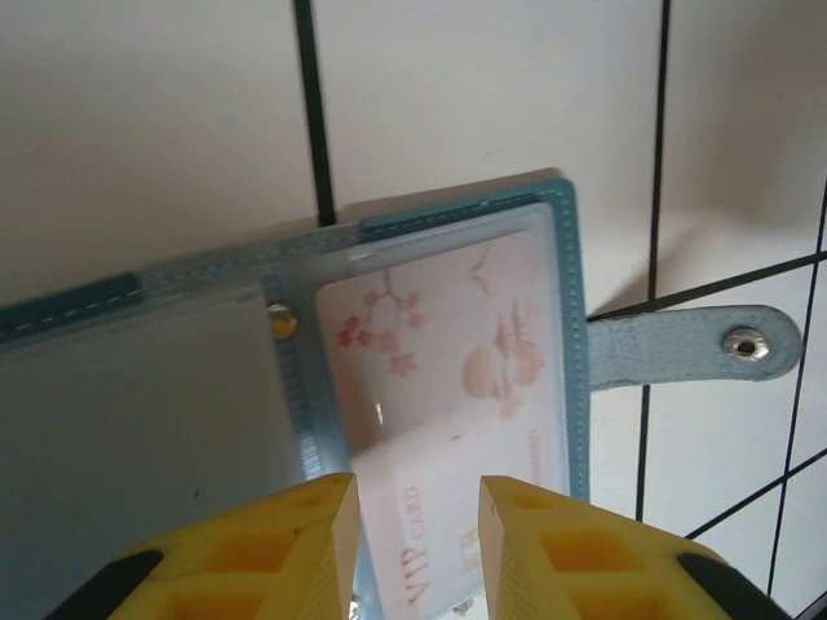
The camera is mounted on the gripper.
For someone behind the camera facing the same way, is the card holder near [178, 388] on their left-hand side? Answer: yes
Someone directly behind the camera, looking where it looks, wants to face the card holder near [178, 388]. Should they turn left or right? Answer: left
